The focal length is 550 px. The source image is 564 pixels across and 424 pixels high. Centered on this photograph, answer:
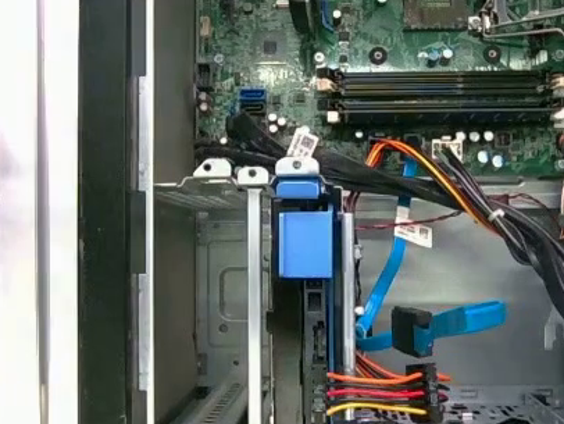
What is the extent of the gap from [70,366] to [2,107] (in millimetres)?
190

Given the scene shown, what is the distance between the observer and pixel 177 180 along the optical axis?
30.9cm

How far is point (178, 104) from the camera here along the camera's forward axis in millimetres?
322

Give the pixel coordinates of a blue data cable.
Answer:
[448,317]

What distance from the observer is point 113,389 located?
0.21 meters

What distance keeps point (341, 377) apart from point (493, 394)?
19.2cm

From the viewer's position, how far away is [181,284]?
1.117ft

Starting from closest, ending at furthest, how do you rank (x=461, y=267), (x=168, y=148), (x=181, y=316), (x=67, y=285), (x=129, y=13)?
(x=129, y=13), (x=168, y=148), (x=181, y=316), (x=461, y=267), (x=67, y=285)

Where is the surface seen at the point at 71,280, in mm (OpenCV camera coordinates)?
(-147, 48, 395)

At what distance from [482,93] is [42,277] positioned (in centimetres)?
32.4

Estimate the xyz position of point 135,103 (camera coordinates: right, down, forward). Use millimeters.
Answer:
(-56, -41, 218)

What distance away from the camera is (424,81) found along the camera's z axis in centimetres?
35.1

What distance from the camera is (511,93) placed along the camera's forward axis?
34.6 cm

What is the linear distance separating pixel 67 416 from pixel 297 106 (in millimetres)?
267

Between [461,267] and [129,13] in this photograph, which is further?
[461,267]

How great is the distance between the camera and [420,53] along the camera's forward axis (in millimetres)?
360

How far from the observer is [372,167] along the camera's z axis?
0.960 ft

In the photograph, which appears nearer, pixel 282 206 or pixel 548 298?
pixel 282 206
